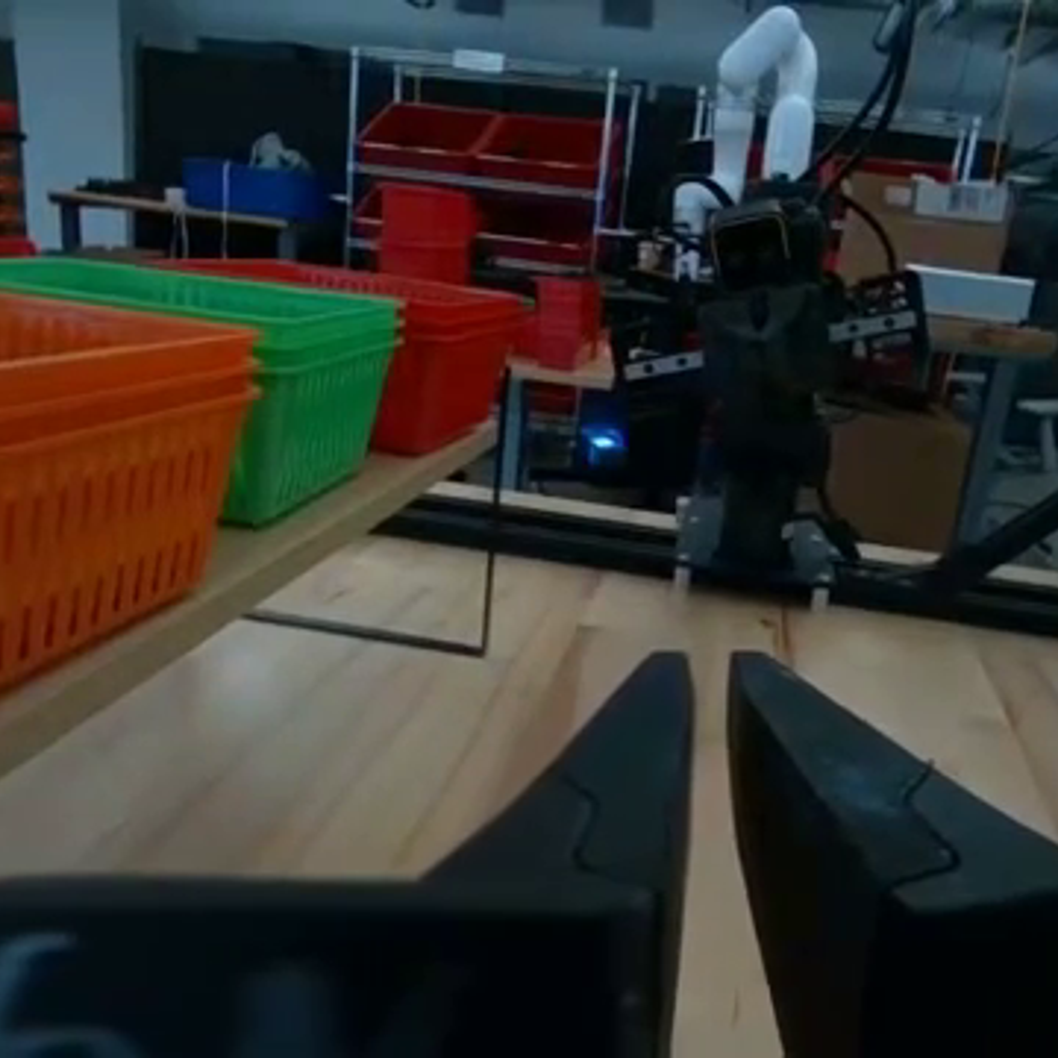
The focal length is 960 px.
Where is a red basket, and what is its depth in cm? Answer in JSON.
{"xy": [415, 136], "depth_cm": 466.5}
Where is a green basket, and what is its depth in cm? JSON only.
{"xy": [324, 333], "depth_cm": 31.7}
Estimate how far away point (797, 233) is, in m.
0.569
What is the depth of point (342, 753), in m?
0.462
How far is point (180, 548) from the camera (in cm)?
25.1
